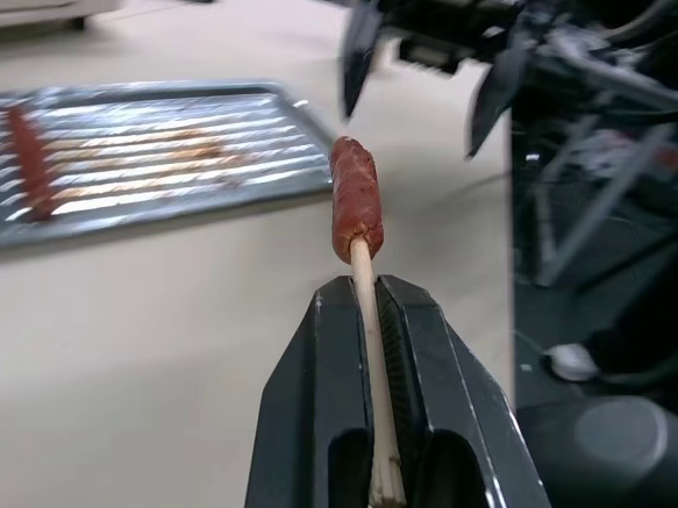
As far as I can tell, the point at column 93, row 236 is 21.1 cm from the camera.
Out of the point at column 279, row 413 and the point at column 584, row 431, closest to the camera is the point at column 279, row 413.
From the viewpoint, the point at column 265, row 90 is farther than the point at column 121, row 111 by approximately 7.8 cm.
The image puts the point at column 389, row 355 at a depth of 7.4 cm.
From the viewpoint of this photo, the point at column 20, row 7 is 32.5 cm away.
